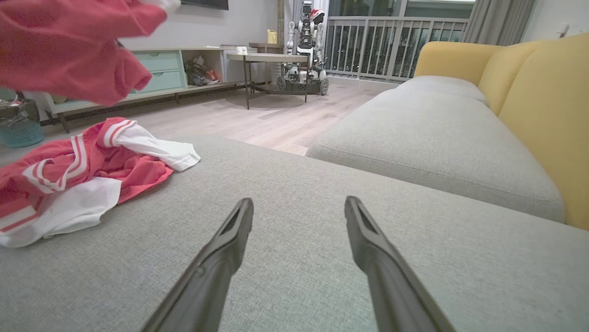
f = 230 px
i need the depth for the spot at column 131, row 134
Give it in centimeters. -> approximately 33.0 centimeters
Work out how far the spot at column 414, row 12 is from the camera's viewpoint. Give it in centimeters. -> approximately 307.4 centimeters
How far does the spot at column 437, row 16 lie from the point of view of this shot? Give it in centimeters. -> approximately 293.7 centimeters
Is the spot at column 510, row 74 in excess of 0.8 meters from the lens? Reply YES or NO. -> YES
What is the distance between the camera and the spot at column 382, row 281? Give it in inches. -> approximately 2.7 inches
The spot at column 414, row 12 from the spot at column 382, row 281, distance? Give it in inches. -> approximately 158.3 inches
